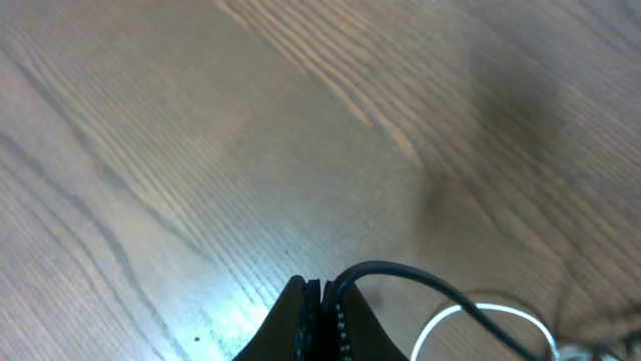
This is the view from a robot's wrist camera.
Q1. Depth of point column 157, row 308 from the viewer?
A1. Estimated at 28.0 cm.

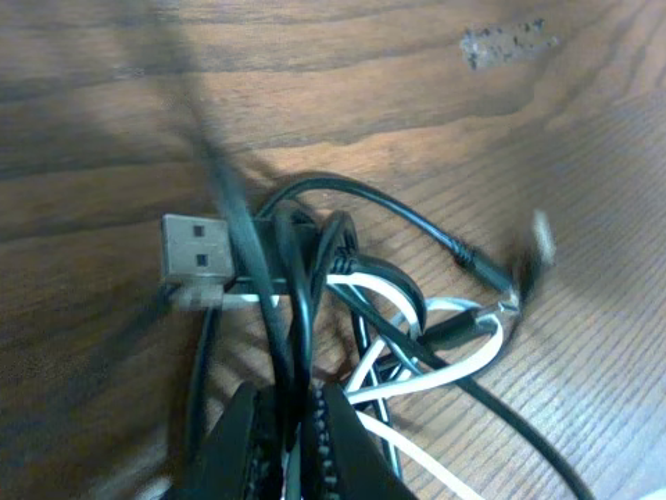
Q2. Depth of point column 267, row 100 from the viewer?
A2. Estimated at 13.6 cm.

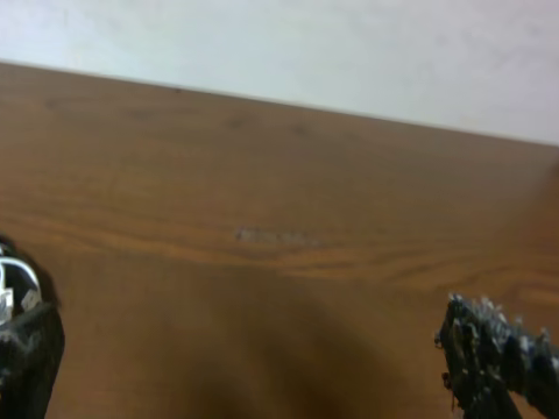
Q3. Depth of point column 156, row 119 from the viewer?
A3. Estimated at 47.4 cm.

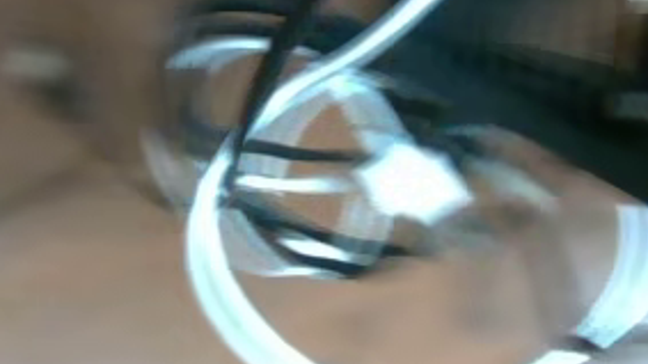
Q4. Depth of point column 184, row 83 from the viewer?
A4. Estimated at 30.9 cm.

